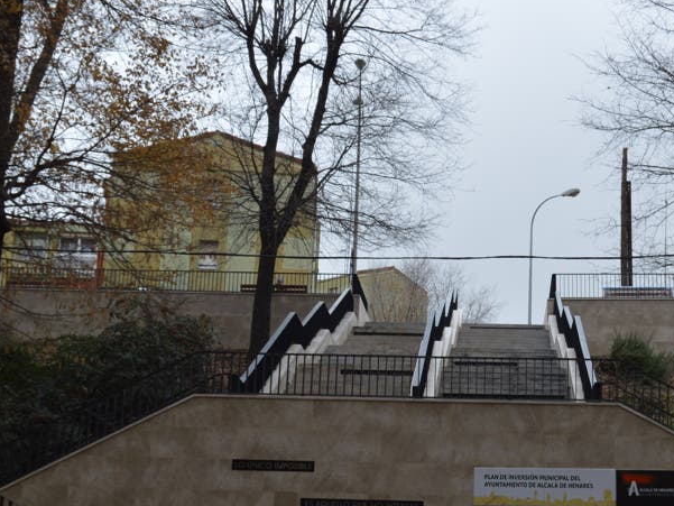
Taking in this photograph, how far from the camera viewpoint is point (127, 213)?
2108 cm

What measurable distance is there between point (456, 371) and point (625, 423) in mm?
4590

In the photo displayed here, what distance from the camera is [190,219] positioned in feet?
82.4

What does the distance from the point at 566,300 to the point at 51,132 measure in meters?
14.9

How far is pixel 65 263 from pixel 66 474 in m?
6.17

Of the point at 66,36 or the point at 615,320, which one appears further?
the point at 615,320

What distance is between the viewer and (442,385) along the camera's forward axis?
21.8 metres

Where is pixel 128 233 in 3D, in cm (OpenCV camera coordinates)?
(-387, -35, 2176)

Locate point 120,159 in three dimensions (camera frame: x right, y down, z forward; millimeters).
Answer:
(-3718, -1604, 20158)

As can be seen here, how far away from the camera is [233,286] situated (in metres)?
34.8

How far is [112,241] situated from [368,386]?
517cm

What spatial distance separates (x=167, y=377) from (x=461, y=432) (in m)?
5.67

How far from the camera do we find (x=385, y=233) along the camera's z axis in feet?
91.5

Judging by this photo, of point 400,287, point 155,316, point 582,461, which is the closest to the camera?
point 582,461

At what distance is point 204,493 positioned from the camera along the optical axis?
19.0m

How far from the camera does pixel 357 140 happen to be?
28233mm

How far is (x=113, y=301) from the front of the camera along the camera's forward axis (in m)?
29.1

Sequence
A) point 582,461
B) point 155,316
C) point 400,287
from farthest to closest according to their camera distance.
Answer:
point 400,287 → point 155,316 → point 582,461

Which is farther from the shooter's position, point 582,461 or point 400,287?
point 400,287

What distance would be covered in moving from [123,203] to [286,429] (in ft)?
21.0

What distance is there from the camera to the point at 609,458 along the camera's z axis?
18.4 meters

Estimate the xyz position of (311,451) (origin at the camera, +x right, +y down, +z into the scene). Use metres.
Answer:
(-0.42, 3.29, 19.05)
